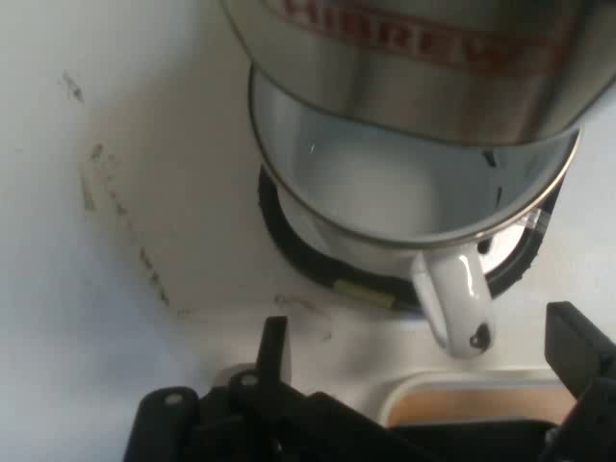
Prompt: is pixel (201, 223) further away than 390 millimetres from cam
Answer yes or no.
Response: no

Prompt: Please determine whether pixel (460, 248) is closer to the camera than pixel (596, 133). Answer yes or no.
Response: yes

Prompt: I want to know how far pixel (87, 282) is from the camera.
Response: That's 243 millimetres.

Prompt: Quick one: depth of pixel (8, 252)?
Response: Maybe 248 millimetres.

Prompt: In the actual world, pixel (8, 252) is how far from pixel (460, 248)?
Response: The distance is about 193 millimetres.

Prompt: does pixel (138, 45) sit further than 600 millimetres away from the lens
Answer yes or no.
Response: no

Prompt: What is the distance between the camera and pixel (85, 321)?
Response: Depth: 239 millimetres.

Prompt: Please estimate how far pixel (138, 45) lies from pixel (201, 223).
Response: Straight line: 90 millimetres.

